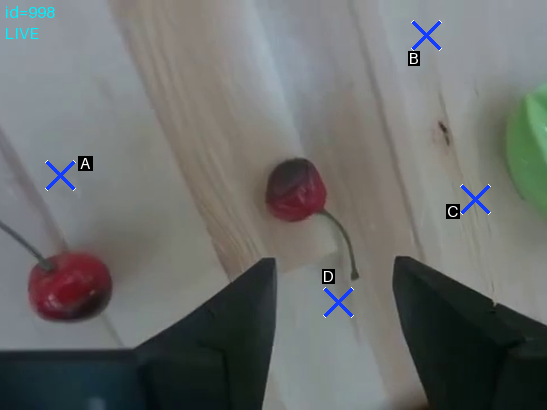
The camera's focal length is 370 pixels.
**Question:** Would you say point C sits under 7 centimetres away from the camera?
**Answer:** nope

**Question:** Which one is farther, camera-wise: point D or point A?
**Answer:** Looking at point D and point A, the one further back is point D.

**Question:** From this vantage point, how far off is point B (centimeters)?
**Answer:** Point B appears at a camera distance of 13.7 centimetres.

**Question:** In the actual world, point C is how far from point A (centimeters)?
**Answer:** The distance of point C from point A is about 16.0 centimetres.

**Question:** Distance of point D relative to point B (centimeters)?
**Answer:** As the crow flies, point B to point D is 11.0 centimetres.

